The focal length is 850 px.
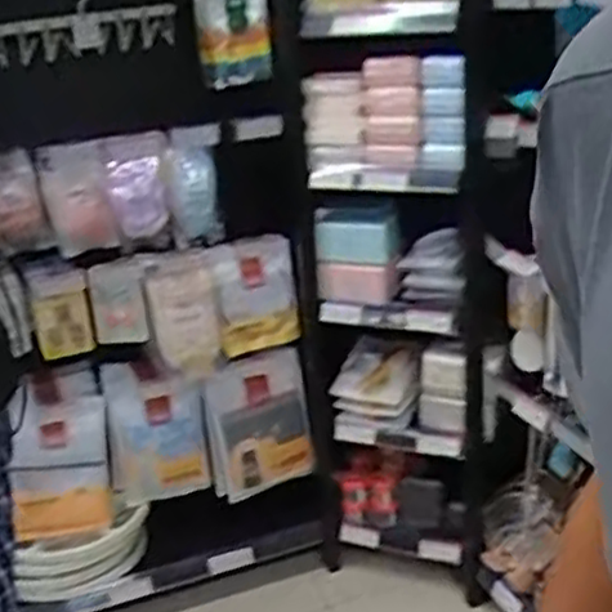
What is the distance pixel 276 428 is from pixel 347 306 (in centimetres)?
34.3

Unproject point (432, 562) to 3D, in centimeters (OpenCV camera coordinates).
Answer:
(28.2, 57.3, 189.3)

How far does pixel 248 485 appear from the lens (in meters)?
1.924

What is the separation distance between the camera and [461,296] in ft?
5.369

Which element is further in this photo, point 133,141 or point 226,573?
point 226,573

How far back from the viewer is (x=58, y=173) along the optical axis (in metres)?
1.636

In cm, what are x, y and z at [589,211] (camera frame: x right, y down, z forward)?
(10.6, -3.5, 32.1)

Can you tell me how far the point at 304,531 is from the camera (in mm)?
1972

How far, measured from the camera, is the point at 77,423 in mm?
1739

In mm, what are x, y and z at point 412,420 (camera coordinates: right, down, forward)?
(233, 250, 1849)

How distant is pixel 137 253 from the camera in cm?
168.7

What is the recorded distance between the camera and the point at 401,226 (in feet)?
5.783

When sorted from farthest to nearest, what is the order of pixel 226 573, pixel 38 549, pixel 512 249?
pixel 226 573 → pixel 38 549 → pixel 512 249

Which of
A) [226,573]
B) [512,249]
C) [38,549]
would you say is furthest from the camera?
[226,573]

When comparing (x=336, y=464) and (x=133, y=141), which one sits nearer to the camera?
(x=133, y=141)

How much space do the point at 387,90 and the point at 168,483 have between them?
3.128 ft

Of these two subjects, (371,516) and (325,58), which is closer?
(325,58)

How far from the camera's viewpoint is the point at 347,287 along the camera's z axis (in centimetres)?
178.7

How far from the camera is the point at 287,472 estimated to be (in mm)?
1964

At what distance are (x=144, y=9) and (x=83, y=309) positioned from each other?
0.610 m

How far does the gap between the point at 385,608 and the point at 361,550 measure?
5.46 inches

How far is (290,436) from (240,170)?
2.021ft

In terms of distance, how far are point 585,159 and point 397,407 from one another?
61.96 inches
